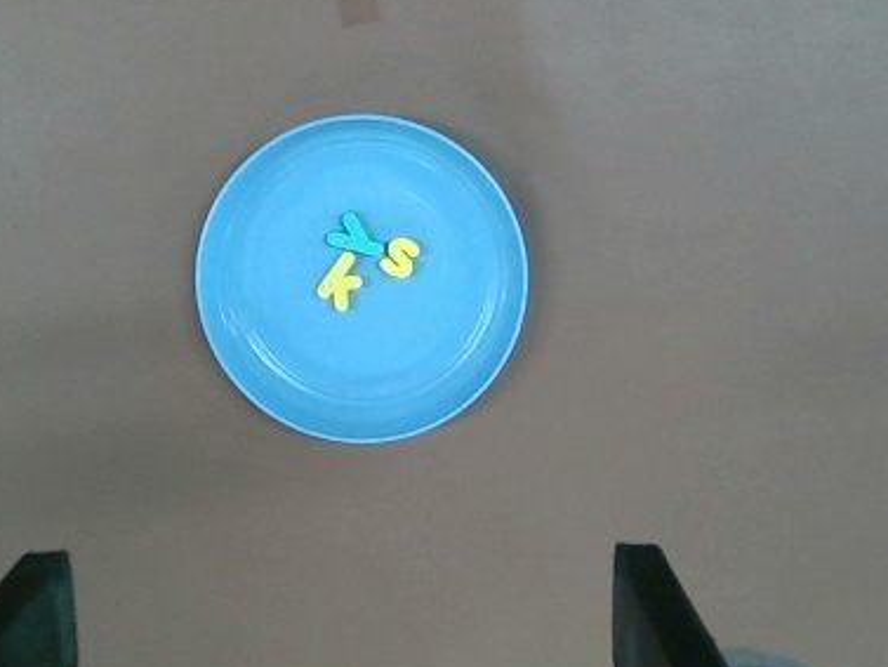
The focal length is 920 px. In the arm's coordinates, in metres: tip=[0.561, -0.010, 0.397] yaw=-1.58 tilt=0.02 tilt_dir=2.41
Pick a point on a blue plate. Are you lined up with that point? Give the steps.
Blue plate: pixel (361, 276)
Where the gripper would land: (398, 255)
Error right in the image: about -0.023 m
Error up in the image: about -0.012 m
Image right, in the arm's axes = (cos(yaw), sin(yaw)) = (cos(-1.58), sin(-1.58)) = (-0.009, -1.000)
Image up, in the arm's axes = (-sin(yaw), cos(yaw)) = (1.000, -0.009)
Move = error right * image right + error up * image up = -0.023 * (-0.009, -1.000) + (-0.012) * (1.000, -0.009) = (-0.012, 0.023) m
Target = tip + move = (0.561, -0.010) + (-0.012, 0.023) = (0.549, 0.013) m
Length of the move = sqrt((-0.012)^2 + 0.023^2) = 0.026 m
Lined up (within 0.02 m)? 0.026 >= 0.02, so no
